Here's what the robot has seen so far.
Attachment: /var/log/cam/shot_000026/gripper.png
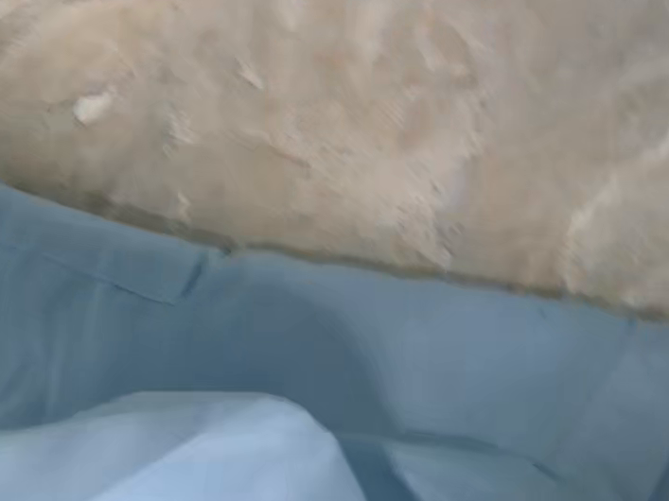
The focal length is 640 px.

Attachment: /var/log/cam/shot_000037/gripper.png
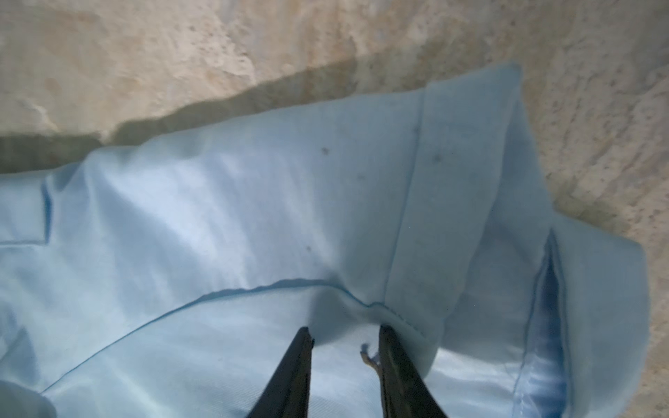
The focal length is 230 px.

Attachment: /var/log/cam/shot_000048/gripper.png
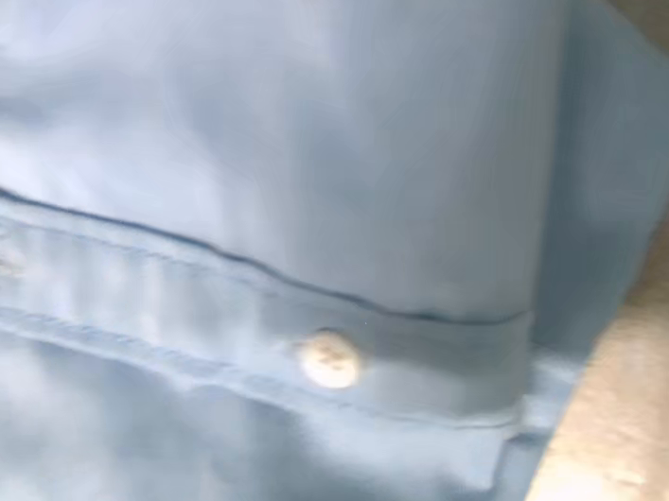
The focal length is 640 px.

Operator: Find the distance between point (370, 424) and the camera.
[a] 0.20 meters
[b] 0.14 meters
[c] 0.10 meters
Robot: [b] 0.14 meters
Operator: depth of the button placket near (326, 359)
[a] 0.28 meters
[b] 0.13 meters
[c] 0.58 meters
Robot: [b] 0.13 meters
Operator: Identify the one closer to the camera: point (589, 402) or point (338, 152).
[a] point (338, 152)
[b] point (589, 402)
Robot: [a] point (338, 152)
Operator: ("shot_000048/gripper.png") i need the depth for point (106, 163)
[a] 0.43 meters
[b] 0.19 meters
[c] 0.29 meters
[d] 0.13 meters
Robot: [d] 0.13 meters
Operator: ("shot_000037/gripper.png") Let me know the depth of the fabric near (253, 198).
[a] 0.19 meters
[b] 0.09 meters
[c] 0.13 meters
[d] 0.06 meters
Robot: [b] 0.09 meters
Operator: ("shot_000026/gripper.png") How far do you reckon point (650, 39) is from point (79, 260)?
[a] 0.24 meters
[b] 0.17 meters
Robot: [a] 0.24 meters
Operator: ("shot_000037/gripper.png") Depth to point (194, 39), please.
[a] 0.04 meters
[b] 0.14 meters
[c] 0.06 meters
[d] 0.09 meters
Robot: [d] 0.09 meters
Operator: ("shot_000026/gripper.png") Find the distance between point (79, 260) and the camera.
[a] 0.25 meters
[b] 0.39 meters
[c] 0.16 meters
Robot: [a] 0.25 meters
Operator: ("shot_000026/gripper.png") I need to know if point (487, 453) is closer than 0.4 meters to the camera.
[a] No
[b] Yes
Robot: [b] Yes
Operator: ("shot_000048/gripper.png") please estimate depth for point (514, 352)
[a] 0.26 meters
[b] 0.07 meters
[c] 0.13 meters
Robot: [c] 0.13 meters
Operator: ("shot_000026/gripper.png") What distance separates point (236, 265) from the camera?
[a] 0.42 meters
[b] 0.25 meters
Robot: [b] 0.25 meters
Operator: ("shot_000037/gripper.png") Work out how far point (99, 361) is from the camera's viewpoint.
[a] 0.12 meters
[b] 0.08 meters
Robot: [a] 0.12 meters
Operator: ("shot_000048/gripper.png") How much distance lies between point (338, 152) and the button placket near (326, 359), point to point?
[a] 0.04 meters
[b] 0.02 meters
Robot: [a] 0.04 meters
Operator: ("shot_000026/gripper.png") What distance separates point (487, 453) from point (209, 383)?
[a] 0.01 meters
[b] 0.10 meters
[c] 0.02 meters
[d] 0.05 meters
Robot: [b] 0.10 meters
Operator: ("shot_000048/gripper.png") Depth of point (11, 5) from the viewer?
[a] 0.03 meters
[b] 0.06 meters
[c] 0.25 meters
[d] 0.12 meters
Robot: [d] 0.12 meters
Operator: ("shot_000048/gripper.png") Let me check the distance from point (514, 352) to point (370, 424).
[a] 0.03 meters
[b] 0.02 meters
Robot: [a] 0.03 meters
